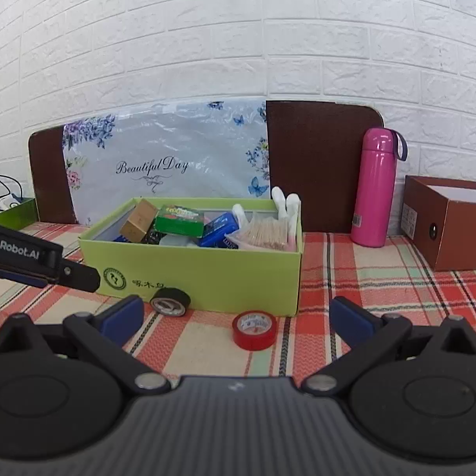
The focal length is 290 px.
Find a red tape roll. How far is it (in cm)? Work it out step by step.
Pixel: (255, 328)
Edges: (233, 330), (277, 330)
Apparent size = 277 - 233 = 44 px
Physical size ~ 4.5 cm
Distance from the camera = focal length * physical size / apparent size = 290 * 4.5 / 44 = 29.7 cm
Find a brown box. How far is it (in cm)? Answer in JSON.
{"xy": [462, 224], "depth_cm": 31.9}
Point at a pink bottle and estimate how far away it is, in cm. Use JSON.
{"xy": [379, 153], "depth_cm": 41.8}
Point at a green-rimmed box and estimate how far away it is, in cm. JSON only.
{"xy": [220, 279], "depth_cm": 31.6}
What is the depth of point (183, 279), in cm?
32.8
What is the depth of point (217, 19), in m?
0.46
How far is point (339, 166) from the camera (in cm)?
49.5
